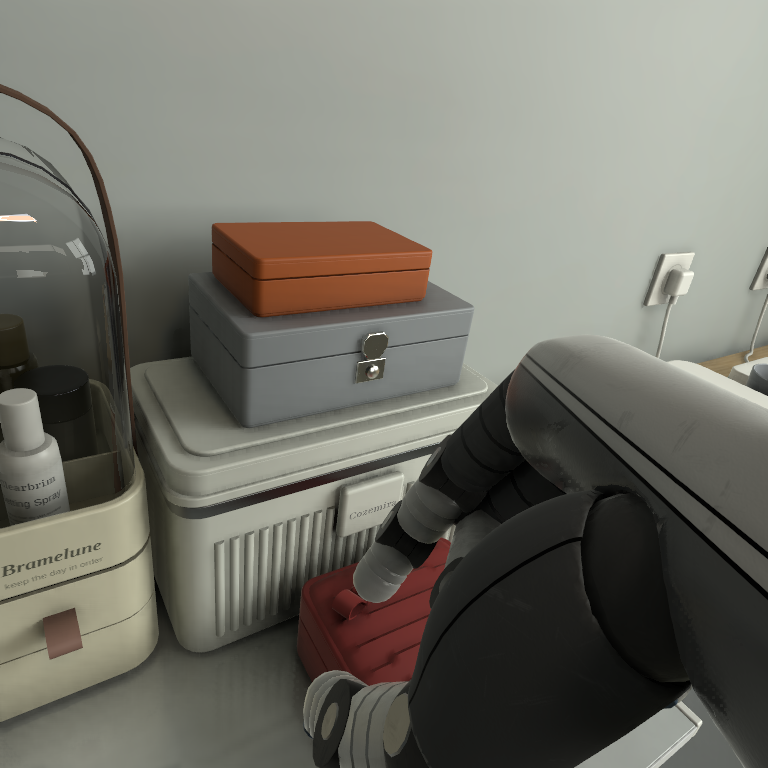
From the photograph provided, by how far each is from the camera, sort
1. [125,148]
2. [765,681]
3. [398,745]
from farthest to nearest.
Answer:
[125,148] > [398,745] > [765,681]

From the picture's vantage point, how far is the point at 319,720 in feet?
0.58

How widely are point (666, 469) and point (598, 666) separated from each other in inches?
1.34

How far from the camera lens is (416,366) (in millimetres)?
436

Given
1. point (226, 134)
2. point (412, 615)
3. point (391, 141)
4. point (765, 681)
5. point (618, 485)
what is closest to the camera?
point (765, 681)

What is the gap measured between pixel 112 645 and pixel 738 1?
951 mm

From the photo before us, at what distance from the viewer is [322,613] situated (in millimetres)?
383

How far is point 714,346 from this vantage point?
111.7cm

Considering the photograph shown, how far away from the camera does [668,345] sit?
3.320ft

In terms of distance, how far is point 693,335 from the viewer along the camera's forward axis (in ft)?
3.43

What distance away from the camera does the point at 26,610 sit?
0.33 metres

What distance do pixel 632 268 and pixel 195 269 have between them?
0.64 meters

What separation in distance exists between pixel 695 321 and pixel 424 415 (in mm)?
809

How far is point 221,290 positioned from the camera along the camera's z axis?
1.327 feet

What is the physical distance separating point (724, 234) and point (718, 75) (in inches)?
11.03

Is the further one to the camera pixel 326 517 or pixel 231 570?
pixel 326 517

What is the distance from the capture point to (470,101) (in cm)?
55.9

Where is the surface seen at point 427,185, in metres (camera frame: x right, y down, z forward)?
(0.044, -0.202, 0.577)

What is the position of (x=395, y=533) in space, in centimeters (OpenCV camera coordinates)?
(0.5, 6.0, 22.7)

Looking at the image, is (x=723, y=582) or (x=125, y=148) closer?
(x=723, y=582)

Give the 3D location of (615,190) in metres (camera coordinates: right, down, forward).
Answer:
(0.301, -0.252, 0.739)

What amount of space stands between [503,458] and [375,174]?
0.42 metres

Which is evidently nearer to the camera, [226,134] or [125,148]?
[125,148]
